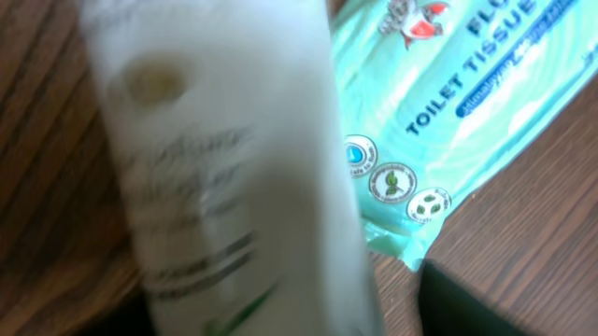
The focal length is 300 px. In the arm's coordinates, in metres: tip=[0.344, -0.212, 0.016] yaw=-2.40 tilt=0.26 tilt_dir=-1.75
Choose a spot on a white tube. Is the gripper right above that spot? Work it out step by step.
White tube: pixel (212, 66)
Going straight down, the gripper lands at: (297, 276)
Offset right in the picture ≈ -0.022 m
Offset up in the picture ≈ 0.062 m
Picture right, in the arm's axes = (cos(yaw), sin(yaw)) = (cos(-2.40), sin(-2.40)) = (-0.737, -0.675)
Picture up, in the arm's axes = (-sin(yaw), cos(yaw)) = (0.675, -0.737)
Move = offset right · picture right + offset up · picture up = -0.022 · (-0.737, -0.675) + 0.062 · (0.675, -0.737) = (0.058, -0.031) m
Goal = tip + move = (0.344, -0.212) + (0.058, -0.031) = (0.402, -0.243) m
Length of the move = √(0.058² + (-0.031)²) = 0.066 m
Lined up (within 0.02 m)? 0.066 ≥ 0.02, so no
